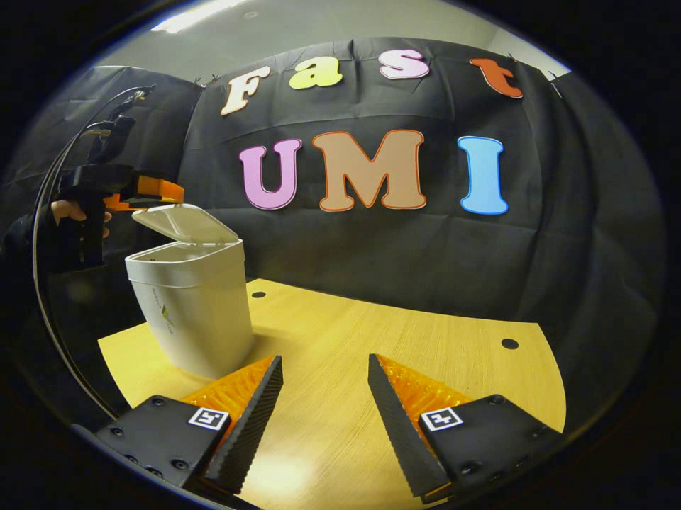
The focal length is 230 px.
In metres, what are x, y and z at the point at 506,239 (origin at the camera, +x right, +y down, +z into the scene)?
(0.499, -0.067, 0.573)

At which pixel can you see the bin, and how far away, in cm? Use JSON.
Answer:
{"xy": [194, 312], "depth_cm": 29.6}

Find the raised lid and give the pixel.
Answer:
[184, 222]

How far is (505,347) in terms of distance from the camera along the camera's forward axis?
17.52 inches

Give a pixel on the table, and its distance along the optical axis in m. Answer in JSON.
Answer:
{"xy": [414, 348], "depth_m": 0.489}

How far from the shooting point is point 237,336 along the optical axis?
40.2 centimetres

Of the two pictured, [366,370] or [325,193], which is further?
[325,193]

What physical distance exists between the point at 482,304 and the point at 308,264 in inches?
24.37

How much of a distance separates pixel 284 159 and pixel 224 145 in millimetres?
337

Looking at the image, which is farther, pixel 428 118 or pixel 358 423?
pixel 428 118

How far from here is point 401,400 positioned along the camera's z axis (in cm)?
8.5

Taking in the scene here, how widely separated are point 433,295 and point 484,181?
43.2 centimetres

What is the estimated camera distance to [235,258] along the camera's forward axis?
1.229ft

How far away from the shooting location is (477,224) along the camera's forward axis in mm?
601

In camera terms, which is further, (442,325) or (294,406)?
(442,325)

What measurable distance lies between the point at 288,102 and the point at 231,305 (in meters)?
0.851

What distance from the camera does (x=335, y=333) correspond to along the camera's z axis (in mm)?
558

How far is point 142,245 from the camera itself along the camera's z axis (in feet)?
2.788

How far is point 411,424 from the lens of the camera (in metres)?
0.064

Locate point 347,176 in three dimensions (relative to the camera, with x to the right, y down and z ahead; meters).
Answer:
(0.025, -0.286, 0.708)
